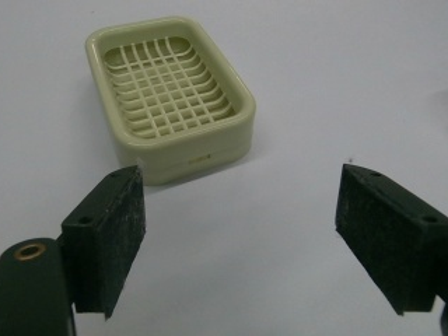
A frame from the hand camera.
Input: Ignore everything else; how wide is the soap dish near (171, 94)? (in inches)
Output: around 3.3 in
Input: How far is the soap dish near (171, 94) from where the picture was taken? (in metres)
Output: around 0.205 m
